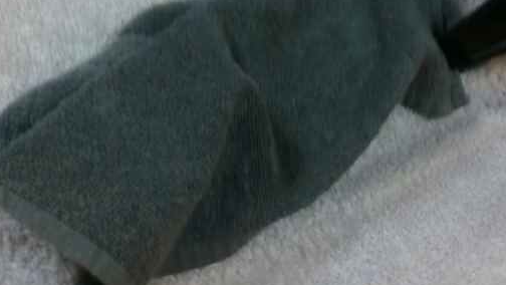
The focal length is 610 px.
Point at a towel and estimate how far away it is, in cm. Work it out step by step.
Pixel: (234, 99)
Endpoints: (167, 4), (283, 216)
Size in the image = sqrt((283 - 167)**2 + (216 - 4)**2) = 242 px
True size ~ 12.0 cm
Depth = focal length * true size / size in the image = 610 * 12.0 / 242 = 30.2 cm
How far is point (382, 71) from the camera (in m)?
0.326
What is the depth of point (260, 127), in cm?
29.3
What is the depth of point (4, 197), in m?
0.245
